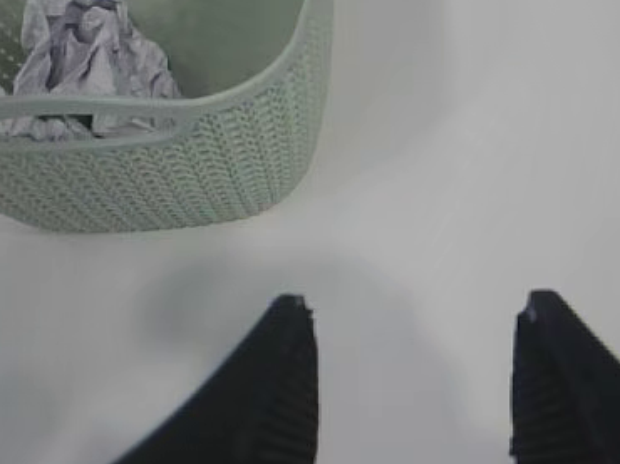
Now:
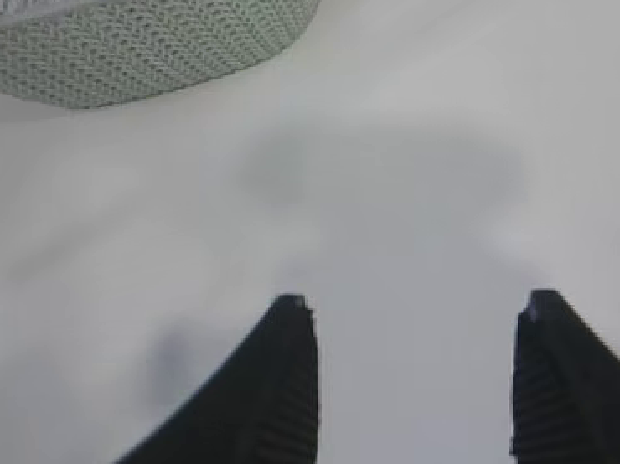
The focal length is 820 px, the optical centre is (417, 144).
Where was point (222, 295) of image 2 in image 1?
hidden
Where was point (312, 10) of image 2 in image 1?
[297, 182]
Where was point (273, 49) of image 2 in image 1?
[253, 209]
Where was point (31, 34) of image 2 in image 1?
[35, 162]
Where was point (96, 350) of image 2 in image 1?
out of view
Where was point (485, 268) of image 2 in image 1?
out of view
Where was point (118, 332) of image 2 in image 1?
out of view
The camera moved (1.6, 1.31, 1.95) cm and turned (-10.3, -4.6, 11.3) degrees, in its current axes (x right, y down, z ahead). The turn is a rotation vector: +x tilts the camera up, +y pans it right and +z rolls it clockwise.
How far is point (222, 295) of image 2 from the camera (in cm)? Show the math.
Match in image 1: hidden, so can't triangulate
Depth by eye ≈ 27.7 cm
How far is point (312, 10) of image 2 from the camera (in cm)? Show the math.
Match in image 1: (297, 182)
Lens distortion: small
With the camera's turn undone = (297, 182) rotated by (10.3, 4.6, -11.3) degrees = (358, 51)
Parallax in x = 358 - 312 = 46 px
Pixels from centre = 358 - 417 = -59 px
Depth = (focal length × move right - pixels from centre × move ahead) / parallax = (820 × 1.6 - (-59) × 1.95) / 46 = (1312 - (-115.05)) / 46 = 1427.05 / 46 = 31.0 cm
